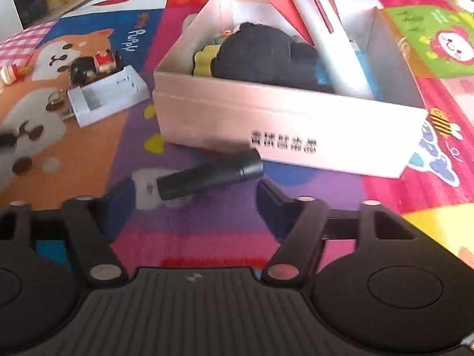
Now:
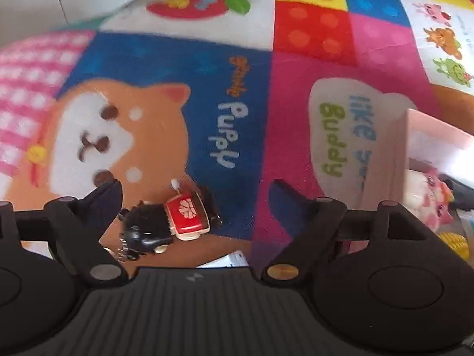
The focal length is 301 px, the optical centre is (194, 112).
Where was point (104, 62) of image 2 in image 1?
[64, 29]
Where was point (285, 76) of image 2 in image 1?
[170, 16]
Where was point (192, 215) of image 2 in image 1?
[105, 55]
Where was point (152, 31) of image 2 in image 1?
[93, 12]
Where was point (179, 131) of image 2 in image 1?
[106, 44]
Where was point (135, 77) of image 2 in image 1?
[82, 31]
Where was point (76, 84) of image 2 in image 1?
[47, 40]
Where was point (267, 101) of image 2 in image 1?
[157, 26]
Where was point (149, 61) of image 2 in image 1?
[91, 24]
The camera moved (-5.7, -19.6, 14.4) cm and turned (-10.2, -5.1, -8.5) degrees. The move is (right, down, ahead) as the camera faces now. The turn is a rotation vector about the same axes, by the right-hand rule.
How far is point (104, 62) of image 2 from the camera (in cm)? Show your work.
In image 1: (64, 29)
Lens distortion: too large to triangulate
Depth: about 29.8 cm
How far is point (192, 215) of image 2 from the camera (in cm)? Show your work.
In image 1: (105, 55)
Lens distortion: small
With the camera's turn undone = (105, 55) rotated by (10.2, 5.1, 8.5) degrees = (143, -12)
Disparity in y = -12 - 215 = -227 px
Pixels from centre = -12 - 112 = -124 px
Depth = (focal length * move down - pixels from centre * move ahead) / disparity = (301 * (-19.6) - (-124) * 14.4) / (-227) = (-5899.6 - (-1785.6)) / (-227) = -4114 / (-227) = 18.1 cm
